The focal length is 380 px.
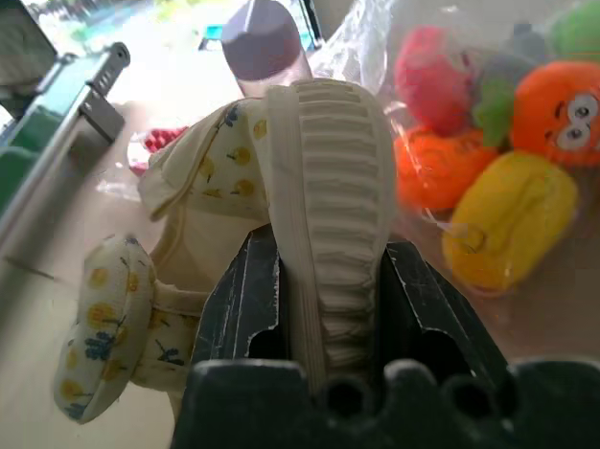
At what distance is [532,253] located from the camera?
0.754 ft

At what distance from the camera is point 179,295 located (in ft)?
0.341

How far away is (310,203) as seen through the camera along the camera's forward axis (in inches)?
2.91

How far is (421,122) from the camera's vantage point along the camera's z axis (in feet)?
0.865

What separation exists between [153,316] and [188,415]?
5.5 cm

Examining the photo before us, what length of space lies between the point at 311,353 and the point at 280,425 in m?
0.018

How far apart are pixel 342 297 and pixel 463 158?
0.205 m

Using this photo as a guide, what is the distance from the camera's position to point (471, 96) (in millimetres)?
243

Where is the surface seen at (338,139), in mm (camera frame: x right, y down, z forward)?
(8, -18, 78)

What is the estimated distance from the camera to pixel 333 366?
0.231 ft

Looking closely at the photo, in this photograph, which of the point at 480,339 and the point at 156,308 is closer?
the point at 480,339

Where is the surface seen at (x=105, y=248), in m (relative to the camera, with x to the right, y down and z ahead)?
(-0.051, 0.006, 0.099)

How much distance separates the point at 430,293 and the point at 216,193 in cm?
6.8

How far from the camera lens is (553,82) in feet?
0.728

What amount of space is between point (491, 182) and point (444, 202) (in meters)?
0.031

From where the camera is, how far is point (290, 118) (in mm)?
80

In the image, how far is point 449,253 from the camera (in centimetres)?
23.9

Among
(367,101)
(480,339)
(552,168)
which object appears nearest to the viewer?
(480,339)

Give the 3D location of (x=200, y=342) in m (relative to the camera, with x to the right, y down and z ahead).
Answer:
(-0.016, 0.019, 0.061)

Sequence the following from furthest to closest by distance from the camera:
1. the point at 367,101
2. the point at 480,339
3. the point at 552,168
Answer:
1. the point at 552,168
2. the point at 367,101
3. the point at 480,339

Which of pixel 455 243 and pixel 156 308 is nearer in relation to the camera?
pixel 156 308

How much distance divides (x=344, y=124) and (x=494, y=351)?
0.051 m

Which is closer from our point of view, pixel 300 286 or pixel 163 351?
pixel 300 286
